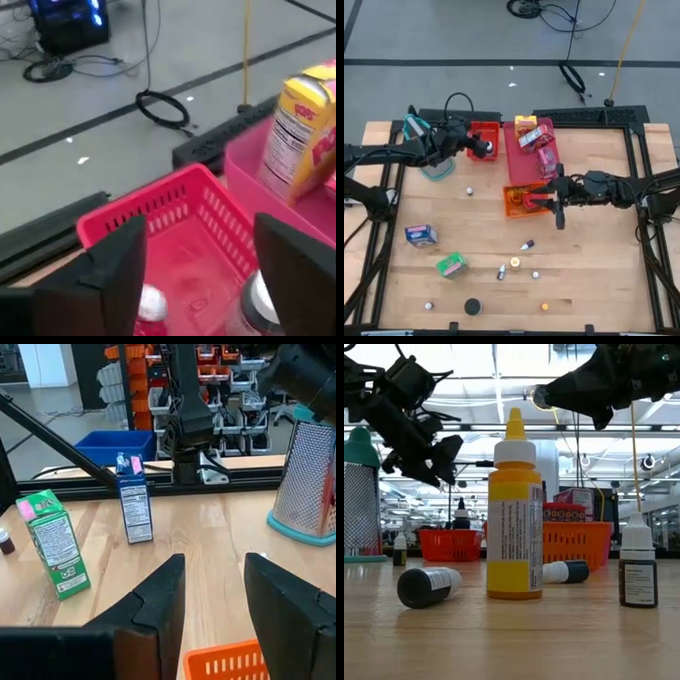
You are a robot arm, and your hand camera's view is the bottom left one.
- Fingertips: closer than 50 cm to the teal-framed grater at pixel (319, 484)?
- Yes.
